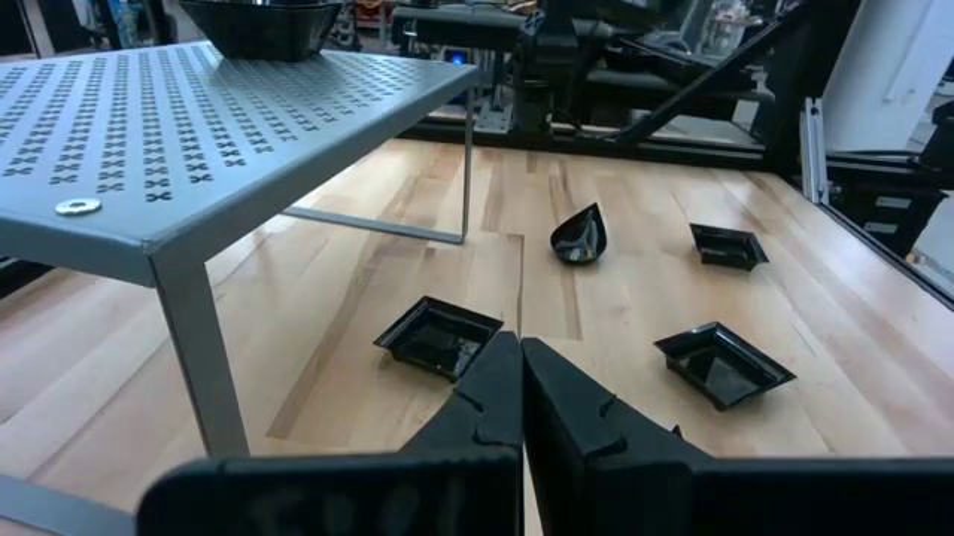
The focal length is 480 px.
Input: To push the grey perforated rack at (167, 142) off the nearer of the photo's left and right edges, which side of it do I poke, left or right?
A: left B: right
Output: B
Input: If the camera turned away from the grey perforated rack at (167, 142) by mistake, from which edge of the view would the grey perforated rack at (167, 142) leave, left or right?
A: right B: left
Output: B
